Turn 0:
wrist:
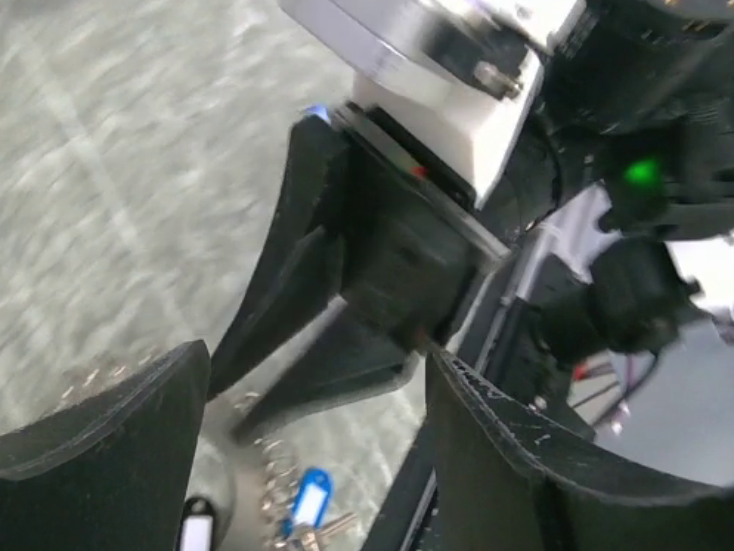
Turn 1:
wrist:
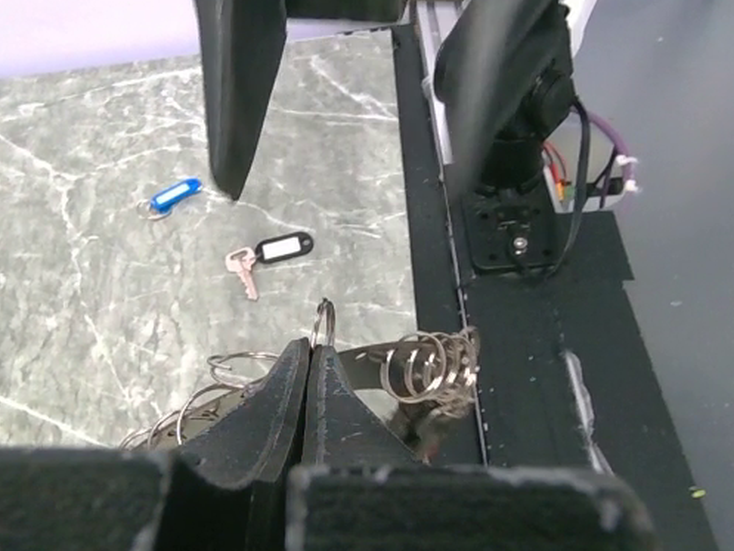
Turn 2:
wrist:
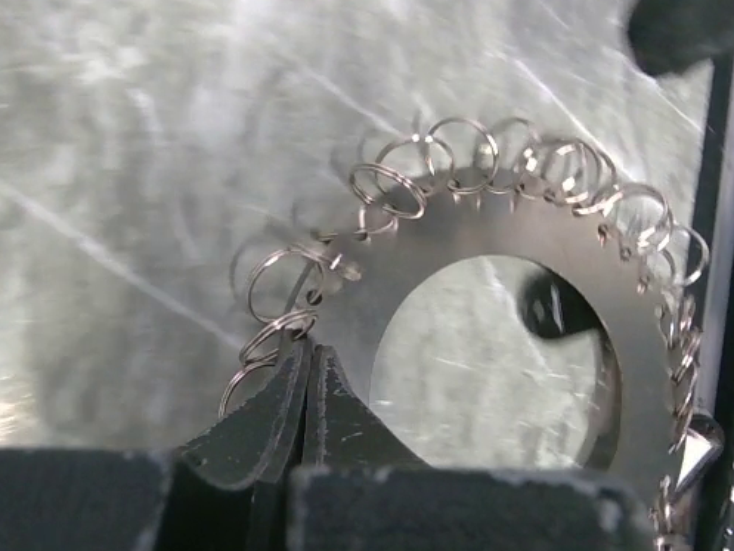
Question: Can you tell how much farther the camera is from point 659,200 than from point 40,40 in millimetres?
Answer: 76

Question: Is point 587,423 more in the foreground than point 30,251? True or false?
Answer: False

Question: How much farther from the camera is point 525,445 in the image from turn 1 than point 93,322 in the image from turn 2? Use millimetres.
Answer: 229

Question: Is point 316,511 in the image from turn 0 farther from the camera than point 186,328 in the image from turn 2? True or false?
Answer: True

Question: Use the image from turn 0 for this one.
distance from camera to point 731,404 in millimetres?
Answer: 696

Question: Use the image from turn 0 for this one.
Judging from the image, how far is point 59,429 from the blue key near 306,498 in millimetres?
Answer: 291

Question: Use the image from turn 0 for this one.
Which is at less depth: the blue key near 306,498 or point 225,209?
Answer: blue key near 306,498

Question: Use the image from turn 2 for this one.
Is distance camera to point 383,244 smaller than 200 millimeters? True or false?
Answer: True

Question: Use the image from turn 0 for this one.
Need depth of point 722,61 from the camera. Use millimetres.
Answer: 187

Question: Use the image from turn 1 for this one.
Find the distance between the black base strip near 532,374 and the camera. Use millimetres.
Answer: 392

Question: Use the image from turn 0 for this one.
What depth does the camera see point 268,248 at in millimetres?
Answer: 205

